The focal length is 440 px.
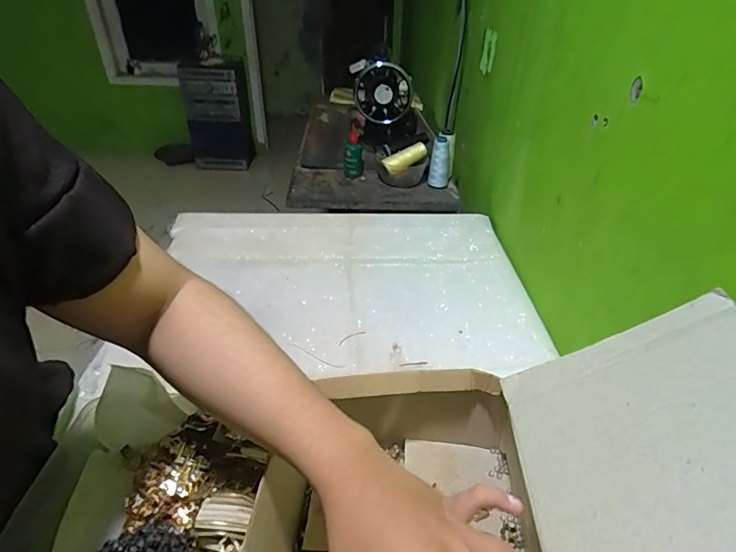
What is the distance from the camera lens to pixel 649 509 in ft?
0.858

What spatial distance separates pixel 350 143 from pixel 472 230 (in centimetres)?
37.3

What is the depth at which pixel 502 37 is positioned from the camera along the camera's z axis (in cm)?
79.4

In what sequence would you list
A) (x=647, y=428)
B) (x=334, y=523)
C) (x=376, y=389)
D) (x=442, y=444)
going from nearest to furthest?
(x=334, y=523)
(x=647, y=428)
(x=376, y=389)
(x=442, y=444)

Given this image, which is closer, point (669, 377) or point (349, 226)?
point (669, 377)

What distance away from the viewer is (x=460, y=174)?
3.610 ft

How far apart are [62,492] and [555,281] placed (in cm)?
62.0

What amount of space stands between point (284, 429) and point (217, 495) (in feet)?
0.469

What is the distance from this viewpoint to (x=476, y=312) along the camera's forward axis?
66.0cm

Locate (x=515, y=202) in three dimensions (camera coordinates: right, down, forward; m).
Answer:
(0.315, -0.156, 0.918)

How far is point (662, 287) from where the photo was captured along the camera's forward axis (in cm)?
52.1

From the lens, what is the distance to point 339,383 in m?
0.405

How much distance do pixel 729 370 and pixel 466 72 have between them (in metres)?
0.990

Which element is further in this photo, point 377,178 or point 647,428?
point 377,178

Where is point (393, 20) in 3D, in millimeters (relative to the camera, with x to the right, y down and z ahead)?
(148, -1392, 2411)

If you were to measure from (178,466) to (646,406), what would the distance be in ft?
1.287

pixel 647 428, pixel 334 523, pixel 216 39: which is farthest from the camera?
pixel 216 39

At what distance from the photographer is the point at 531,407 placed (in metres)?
0.356

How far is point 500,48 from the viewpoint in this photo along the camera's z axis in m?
0.813

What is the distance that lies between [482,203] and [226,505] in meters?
0.833

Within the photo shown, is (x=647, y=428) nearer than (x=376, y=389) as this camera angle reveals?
Yes

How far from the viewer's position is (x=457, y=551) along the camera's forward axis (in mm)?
254

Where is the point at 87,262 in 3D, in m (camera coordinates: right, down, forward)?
(-0.169, -0.008, 0.283)
